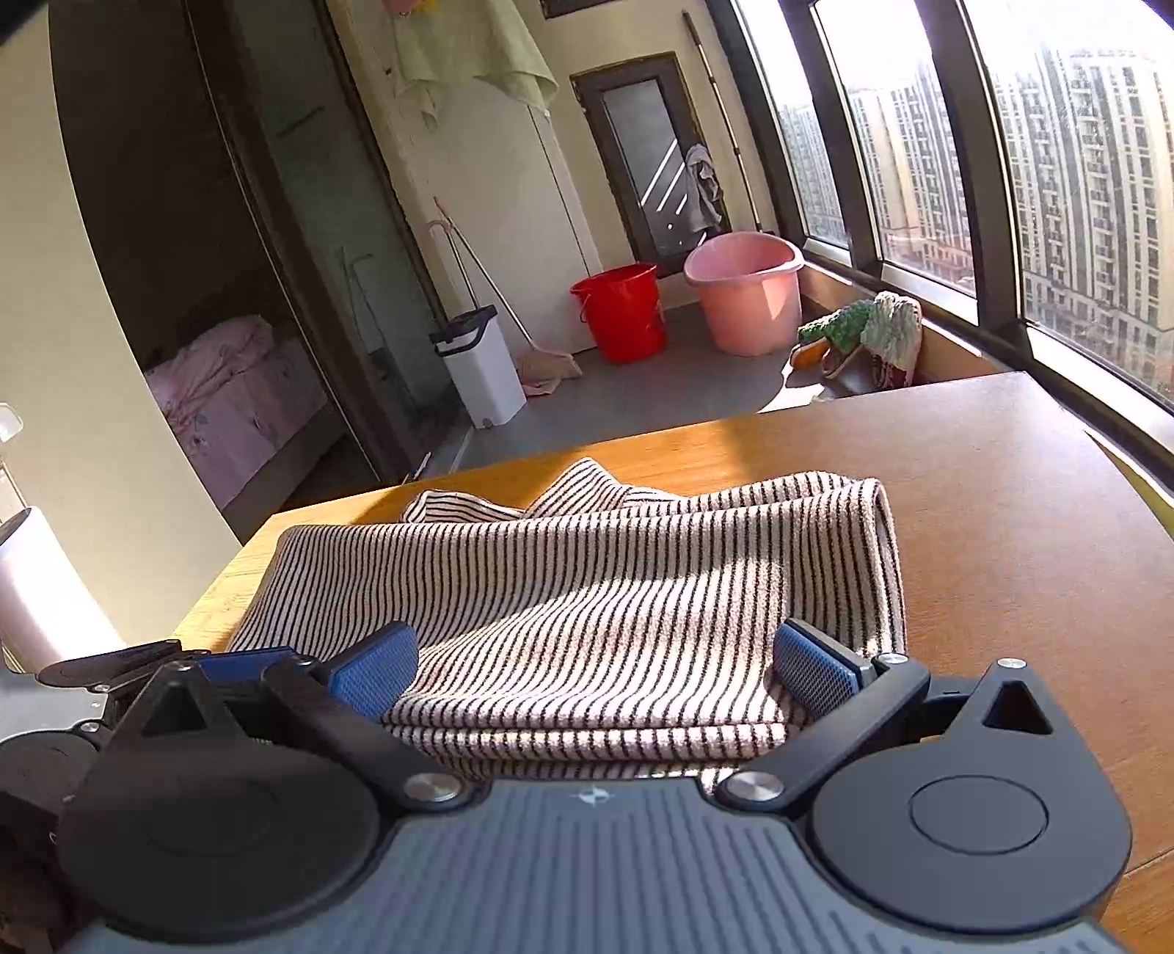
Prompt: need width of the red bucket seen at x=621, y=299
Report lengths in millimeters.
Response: 277 mm

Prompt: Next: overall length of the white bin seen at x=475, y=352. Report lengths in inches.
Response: 15.9 in

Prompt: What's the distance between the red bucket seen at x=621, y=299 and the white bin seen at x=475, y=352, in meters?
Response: 0.565 m

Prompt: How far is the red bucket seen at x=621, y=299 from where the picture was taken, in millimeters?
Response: 1891 mm

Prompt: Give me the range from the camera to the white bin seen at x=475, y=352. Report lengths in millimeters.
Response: 1746 mm

